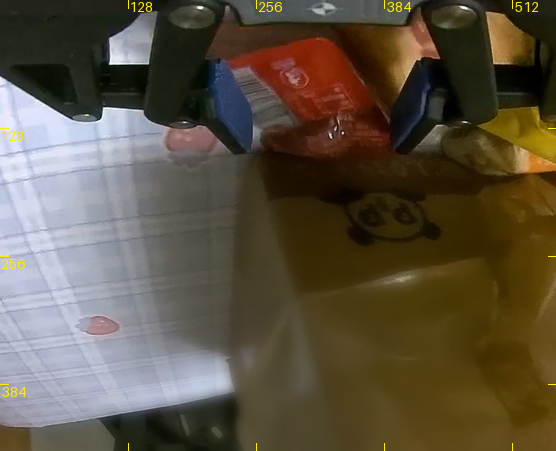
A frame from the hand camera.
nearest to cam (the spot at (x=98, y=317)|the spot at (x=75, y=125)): the spot at (x=75, y=125)
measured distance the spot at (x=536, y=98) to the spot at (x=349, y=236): 10.6 centimetres
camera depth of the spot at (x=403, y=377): 13.6 centimetres
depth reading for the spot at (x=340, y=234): 18.1 centimetres
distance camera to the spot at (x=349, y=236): 18.1 centimetres
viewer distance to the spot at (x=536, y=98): 8.3 centimetres
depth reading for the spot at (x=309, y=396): 14.5 centimetres
